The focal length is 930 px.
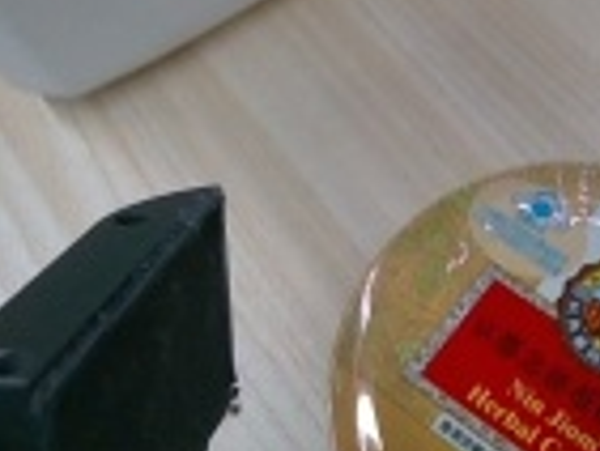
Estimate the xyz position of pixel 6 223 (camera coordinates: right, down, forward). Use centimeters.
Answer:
(-5.3, -0.1, 18.5)

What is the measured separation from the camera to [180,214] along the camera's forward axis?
93mm

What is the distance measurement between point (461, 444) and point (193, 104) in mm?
93

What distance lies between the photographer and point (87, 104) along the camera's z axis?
19.2 cm

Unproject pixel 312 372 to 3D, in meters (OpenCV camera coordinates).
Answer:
(0.003, 0.024, 0.159)

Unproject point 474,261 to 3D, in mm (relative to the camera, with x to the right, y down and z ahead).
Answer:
(26, 5, 133)

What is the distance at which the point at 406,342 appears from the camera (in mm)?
131

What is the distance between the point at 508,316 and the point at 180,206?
0.06 meters

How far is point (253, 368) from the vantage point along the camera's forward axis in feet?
0.53

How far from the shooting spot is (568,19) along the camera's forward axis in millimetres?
176

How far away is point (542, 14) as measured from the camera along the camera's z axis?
7.00 inches

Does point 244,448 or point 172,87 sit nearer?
point 244,448

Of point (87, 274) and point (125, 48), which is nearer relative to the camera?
point (87, 274)

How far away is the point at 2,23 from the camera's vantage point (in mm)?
162

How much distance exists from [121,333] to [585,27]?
128 millimetres

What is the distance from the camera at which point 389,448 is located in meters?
0.13

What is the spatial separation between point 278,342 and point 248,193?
0.097 feet

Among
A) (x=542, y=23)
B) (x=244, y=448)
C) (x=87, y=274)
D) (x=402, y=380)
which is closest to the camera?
(x=87, y=274)

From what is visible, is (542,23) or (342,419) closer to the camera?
(342,419)

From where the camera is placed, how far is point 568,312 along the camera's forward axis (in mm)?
127

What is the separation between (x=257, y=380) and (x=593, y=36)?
91 millimetres

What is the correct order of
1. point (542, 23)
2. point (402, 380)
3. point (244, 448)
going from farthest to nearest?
point (542, 23) → point (244, 448) → point (402, 380)

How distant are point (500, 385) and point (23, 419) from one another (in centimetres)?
7.3
